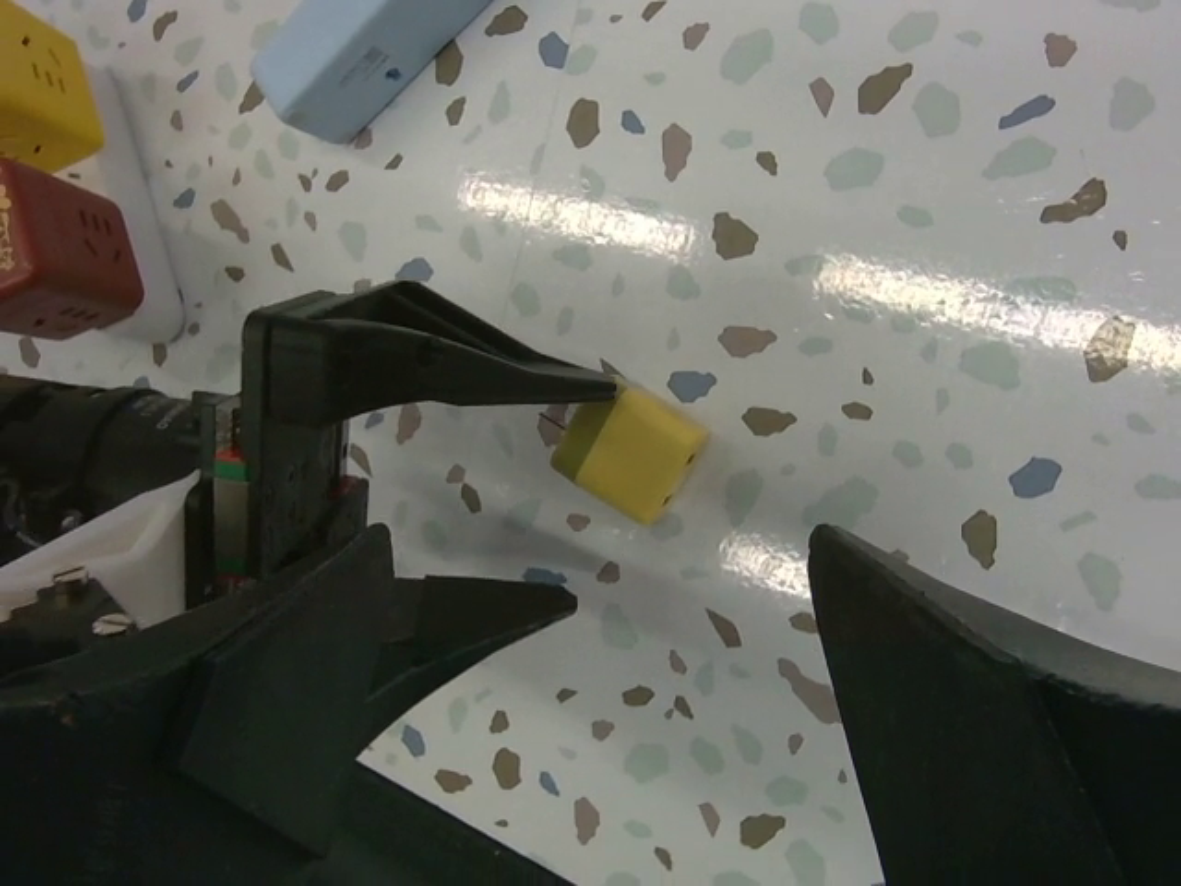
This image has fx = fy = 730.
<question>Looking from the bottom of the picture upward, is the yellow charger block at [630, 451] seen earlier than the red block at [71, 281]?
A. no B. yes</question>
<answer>B</answer>
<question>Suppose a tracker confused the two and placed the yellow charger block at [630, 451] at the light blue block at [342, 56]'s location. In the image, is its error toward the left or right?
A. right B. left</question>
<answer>B</answer>
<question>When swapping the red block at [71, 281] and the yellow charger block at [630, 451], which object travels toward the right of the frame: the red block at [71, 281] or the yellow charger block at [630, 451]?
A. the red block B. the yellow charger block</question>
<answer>A</answer>
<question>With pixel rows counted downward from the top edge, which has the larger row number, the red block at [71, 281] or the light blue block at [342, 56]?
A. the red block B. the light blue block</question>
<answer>A</answer>
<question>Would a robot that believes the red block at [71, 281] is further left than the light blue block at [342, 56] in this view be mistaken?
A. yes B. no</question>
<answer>B</answer>
